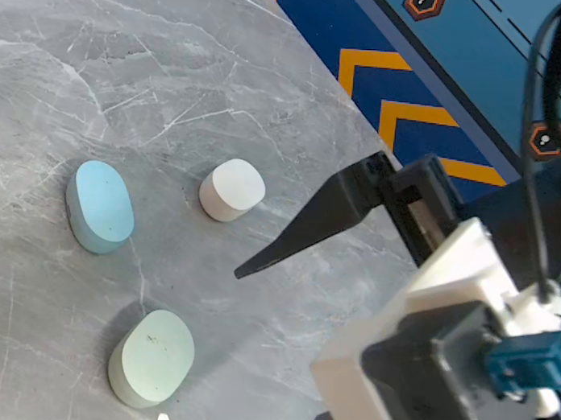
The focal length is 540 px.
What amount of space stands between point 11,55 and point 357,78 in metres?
0.50

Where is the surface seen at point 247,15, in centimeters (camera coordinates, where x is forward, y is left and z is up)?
(65.8, 4.2, 21.6)

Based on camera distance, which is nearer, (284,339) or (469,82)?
(284,339)

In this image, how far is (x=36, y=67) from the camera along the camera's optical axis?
392 millimetres

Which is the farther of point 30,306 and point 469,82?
point 469,82

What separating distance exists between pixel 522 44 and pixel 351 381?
1.988 ft

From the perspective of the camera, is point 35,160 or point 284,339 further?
point 284,339

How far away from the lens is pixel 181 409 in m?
0.34

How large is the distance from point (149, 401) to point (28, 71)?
9.78 inches

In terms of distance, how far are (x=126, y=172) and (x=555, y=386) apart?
0.31m

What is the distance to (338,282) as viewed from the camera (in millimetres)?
520

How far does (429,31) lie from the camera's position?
2.395ft

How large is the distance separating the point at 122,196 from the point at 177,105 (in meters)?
0.16

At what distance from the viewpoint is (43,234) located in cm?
32.8

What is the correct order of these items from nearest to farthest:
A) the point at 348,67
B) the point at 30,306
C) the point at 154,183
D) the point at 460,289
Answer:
1. the point at 460,289
2. the point at 30,306
3. the point at 154,183
4. the point at 348,67

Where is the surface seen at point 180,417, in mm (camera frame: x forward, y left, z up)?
(340, 63, -122)

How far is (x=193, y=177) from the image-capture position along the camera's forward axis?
456 millimetres

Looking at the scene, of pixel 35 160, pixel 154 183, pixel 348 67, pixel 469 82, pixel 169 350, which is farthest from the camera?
pixel 348 67

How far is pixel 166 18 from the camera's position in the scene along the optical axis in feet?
1.79

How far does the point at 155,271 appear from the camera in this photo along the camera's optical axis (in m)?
0.38

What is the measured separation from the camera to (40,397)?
0.28 meters

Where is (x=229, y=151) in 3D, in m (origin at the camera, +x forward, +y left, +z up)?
(0.507, 0.049, 0.050)

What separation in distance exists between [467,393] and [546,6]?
60.5 cm
